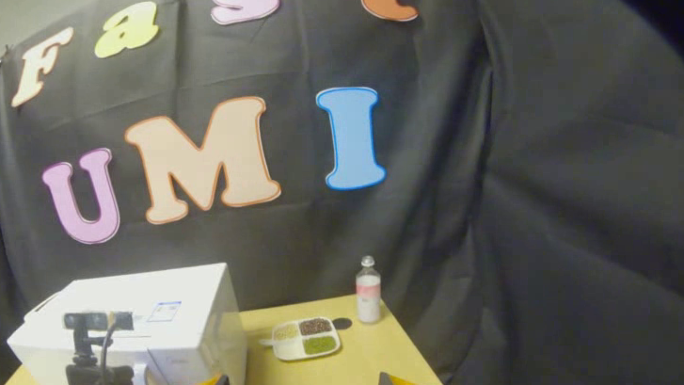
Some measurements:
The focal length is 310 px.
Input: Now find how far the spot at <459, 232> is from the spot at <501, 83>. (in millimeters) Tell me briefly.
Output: The estimated distance from the spot at <459, 232> to the spot at <501, 83> is 557 millimeters.
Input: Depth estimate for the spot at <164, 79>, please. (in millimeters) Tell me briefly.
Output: From the lens, the spot at <164, 79> is about 649 millimeters away.
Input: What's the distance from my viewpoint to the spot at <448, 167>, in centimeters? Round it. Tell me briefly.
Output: From the lens, the spot at <448, 167> is about 85 centimeters away.
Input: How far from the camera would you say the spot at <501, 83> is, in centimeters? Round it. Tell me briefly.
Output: The estimated depth of the spot at <501, 83> from the camera is 78 centimeters.
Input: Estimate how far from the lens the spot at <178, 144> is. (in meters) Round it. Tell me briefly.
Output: In this image, the depth of the spot at <178, 144> is roughly 0.67 meters.
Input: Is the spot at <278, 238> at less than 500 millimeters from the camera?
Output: No.
